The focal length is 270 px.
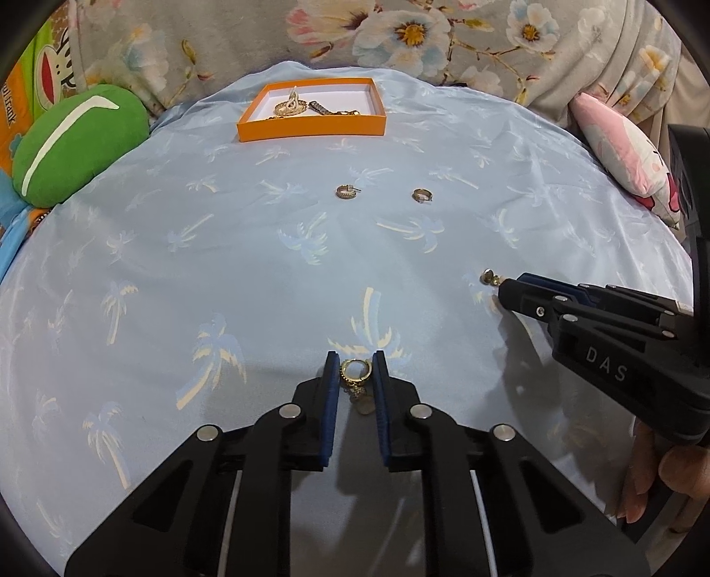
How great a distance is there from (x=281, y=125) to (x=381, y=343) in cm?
32.1

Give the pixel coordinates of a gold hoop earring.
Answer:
[355, 369]

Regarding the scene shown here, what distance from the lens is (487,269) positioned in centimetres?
17.2

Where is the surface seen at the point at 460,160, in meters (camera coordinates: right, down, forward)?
(0.131, -0.159, 0.294)

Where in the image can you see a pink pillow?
(621, 150)

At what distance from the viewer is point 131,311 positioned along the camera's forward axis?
139 millimetres

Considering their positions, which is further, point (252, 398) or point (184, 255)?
point (184, 255)

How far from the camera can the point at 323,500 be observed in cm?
8.7

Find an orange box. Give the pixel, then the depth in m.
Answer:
[310,129], 0.318 m

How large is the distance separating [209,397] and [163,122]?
0.662 meters

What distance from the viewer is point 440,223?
204mm

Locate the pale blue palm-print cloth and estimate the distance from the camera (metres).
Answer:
[221,266], 0.167 metres

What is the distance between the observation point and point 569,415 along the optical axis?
0.347 ft

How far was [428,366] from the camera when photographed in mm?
129

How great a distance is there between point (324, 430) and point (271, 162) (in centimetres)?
28.1

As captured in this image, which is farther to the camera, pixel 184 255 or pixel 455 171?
pixel 455 171

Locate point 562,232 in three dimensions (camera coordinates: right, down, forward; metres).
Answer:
(0.208, -0.056, 0.212)

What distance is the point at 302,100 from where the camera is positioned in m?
0.387

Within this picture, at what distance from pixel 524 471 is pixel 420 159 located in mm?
308

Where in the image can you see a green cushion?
(75, 142)

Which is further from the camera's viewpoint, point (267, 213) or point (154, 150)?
point (154, 150)

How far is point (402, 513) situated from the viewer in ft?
0.274
